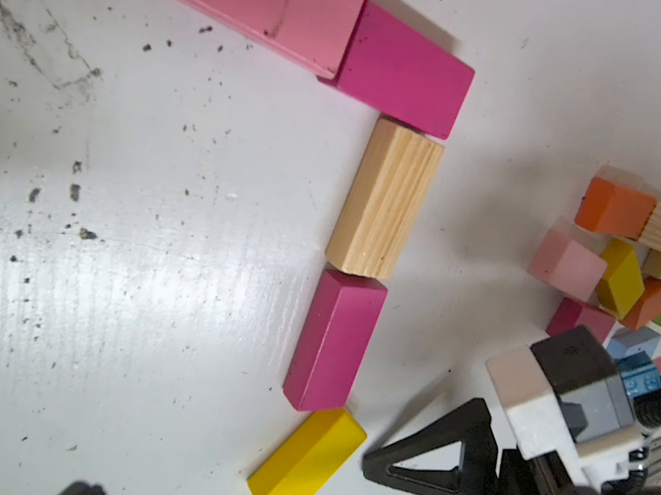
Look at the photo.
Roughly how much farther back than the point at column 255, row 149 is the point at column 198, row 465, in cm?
By about 4.7cm.
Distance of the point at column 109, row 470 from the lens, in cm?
The depth is 19.4cm.
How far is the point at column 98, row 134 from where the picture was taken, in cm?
14.3cm from the camera.
